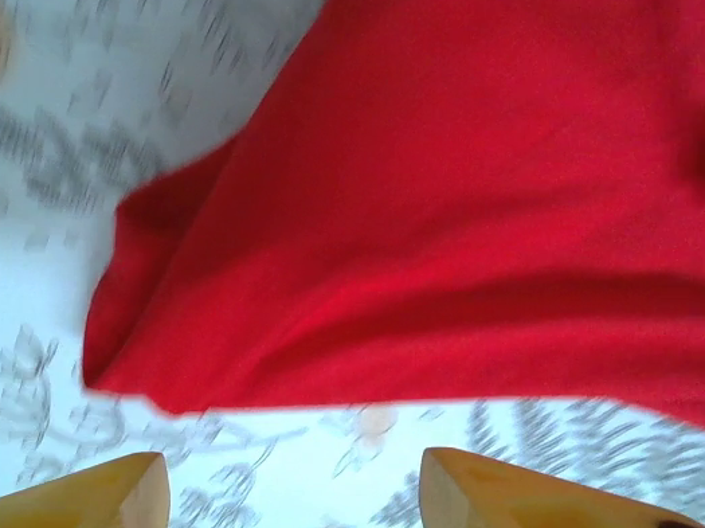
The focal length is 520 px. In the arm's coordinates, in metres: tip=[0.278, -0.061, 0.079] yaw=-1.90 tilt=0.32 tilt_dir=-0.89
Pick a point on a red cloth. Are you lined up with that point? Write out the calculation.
Red cloth: at (455, 210)
Where the gripper would land: (258, 366)
Gap right in the picture ≈ 0.060 m
Gap up in the picture ≈ 0.043 m
Picture right, in the arm's axes = (cos(yaw), sin(yaw)) = (cos(-1.90), sin(-1.90)) = (-0.323, -0.946)
Picture up, in the arm's axes = (-sin(yaw), cos(yaw)) = (0.946, -0.323)
Move = gap right × picture right + gap up × picture up = 0.060 × (-0.323, -0.946) + 0.043 × (0.946, -0.323) = (0.021, -0.071) m
Target = tip + move = (0.278, -0.061) + (0.021, -0.071) = (0.299, -0.132) m
Length of the move = √(0.021² + (-0.071)²) = 0.074 m
Lined up (within 0.02 m)? 0.074 ≥ 0.02, so no
